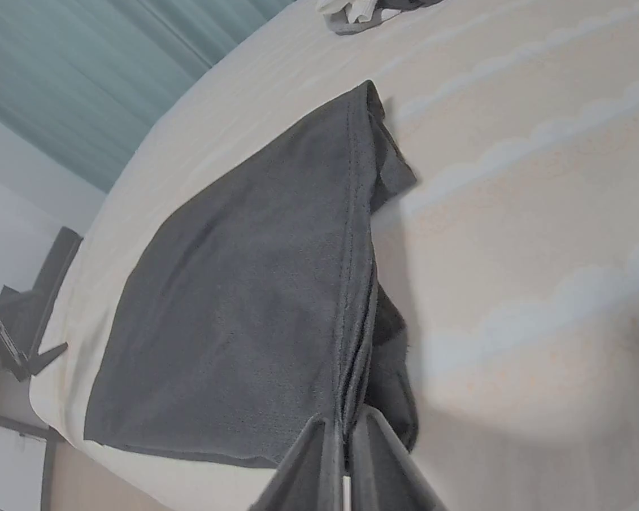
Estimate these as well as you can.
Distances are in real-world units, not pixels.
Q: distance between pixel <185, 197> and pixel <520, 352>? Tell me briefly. approx 14.9 inches
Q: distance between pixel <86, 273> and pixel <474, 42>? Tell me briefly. approx 33.9 inches
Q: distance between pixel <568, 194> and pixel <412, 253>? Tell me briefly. approx 2.8 inches
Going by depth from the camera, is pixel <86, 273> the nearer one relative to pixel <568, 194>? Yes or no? No.
